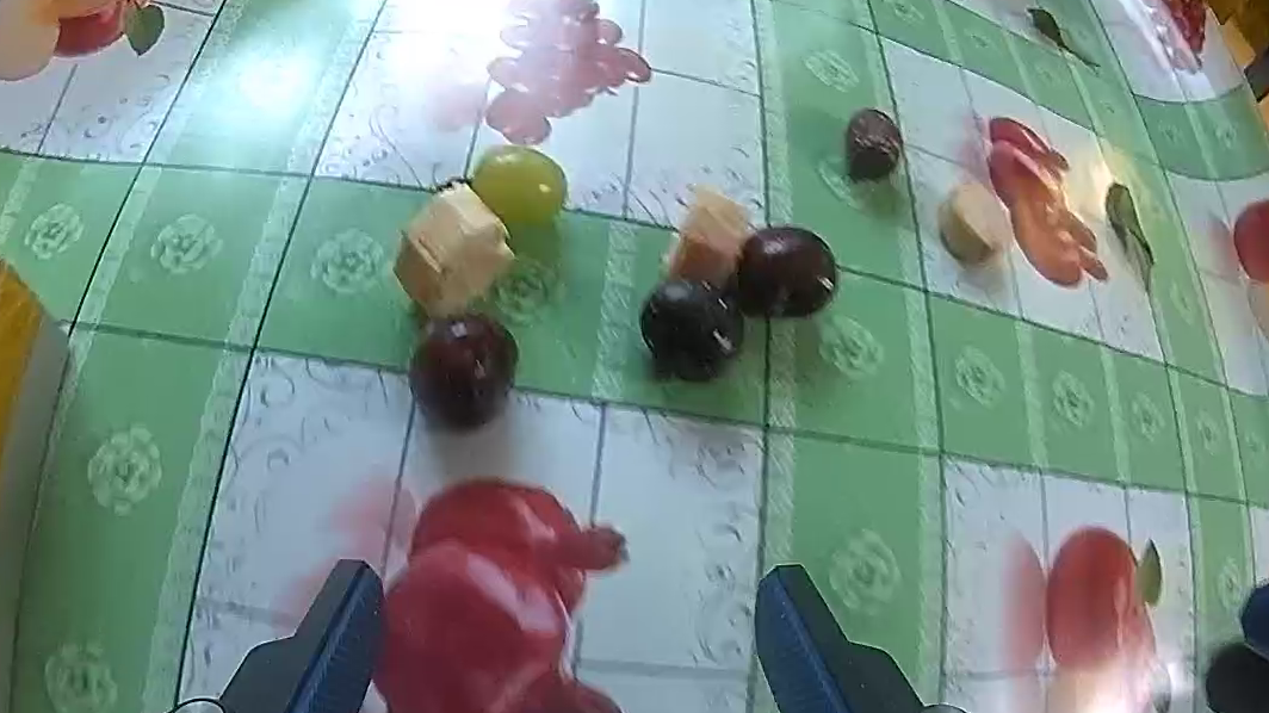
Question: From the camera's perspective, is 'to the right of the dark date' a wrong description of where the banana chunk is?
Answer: yes

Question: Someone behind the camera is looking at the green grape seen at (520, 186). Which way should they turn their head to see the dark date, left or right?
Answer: right

